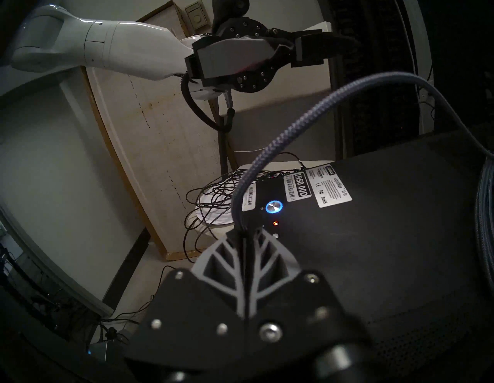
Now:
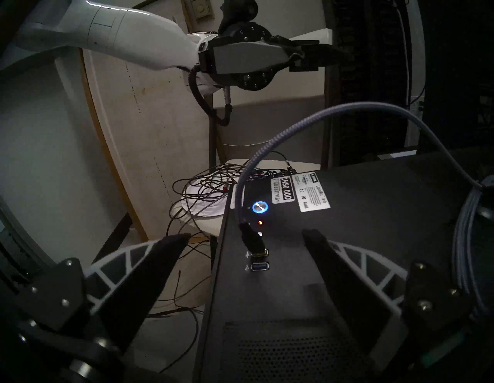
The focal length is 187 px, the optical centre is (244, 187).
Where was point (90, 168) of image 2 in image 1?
[106, 186]
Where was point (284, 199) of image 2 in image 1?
[300, 196]
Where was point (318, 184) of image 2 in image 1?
[335, 176]
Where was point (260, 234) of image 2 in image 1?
[276, 236]
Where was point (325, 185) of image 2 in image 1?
[343, 177]
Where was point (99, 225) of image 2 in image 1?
[118, 241]
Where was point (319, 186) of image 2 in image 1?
[336, 178]
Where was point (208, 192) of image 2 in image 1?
[222, 199]
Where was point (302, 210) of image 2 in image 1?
[321, 206]
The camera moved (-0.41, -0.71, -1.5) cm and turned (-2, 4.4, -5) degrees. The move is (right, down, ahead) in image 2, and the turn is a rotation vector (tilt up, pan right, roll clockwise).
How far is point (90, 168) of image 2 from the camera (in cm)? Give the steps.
Same point in image 1: (106, 186)
Lens distortion: too large to triangulate
Estimated depth ≈ 105.9 cm
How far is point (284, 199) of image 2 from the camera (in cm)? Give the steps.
Same point in image 1: (300, 196)
Lens distortion: small
With the camera's turn undone = (300, 196) rotated by (2, -4.4, 5) degrees = (284, 193)
Parallax in y = 193 - 199 = -6 px, too small to triangulate
Estimated depth ≈ 21.2 cm
